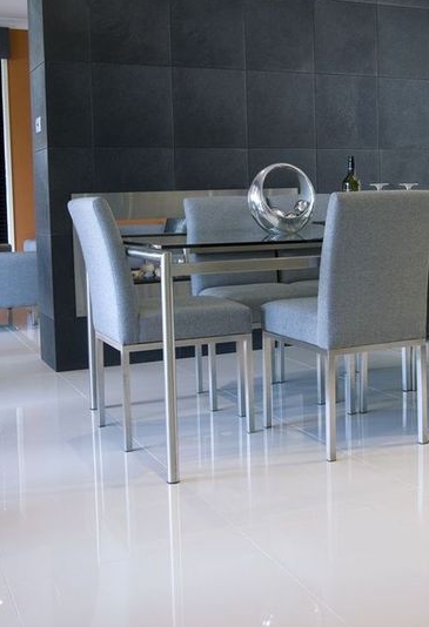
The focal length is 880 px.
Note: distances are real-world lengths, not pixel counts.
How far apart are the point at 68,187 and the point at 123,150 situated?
367 millimetres

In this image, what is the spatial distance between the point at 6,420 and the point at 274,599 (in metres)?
2.06

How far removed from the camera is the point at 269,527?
93.3 inches

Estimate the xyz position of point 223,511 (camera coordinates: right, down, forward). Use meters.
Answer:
(0.03, 0.56, 2.52)

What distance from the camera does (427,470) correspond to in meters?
2.80

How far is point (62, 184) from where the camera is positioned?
15.4 ft

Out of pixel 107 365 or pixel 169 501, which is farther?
pixel 107 365

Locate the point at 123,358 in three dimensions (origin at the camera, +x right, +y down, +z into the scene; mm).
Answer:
(-317, 159, 3167)

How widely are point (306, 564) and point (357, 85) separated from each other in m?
3.96

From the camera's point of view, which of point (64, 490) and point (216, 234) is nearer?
point (64, 490)

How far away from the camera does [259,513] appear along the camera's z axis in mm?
2484

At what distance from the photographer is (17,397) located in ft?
13.7

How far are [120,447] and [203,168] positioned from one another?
2.25m

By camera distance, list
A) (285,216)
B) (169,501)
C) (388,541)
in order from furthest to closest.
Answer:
1. (285,216)
2. (169,501)
3. (388,541)

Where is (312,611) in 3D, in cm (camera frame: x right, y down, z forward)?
(21, 63, 187)

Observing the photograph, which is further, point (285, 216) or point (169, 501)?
point (285, 216)

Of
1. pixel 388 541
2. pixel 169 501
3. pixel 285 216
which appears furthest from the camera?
pixel 285 216

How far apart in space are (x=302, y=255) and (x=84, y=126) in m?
1.93

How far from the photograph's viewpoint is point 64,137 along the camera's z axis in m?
4.68

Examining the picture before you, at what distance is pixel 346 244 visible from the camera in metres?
2.83

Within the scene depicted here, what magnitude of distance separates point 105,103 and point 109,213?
6.34 feet

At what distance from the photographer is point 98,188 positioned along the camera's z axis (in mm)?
4771

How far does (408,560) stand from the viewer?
83.0 inches
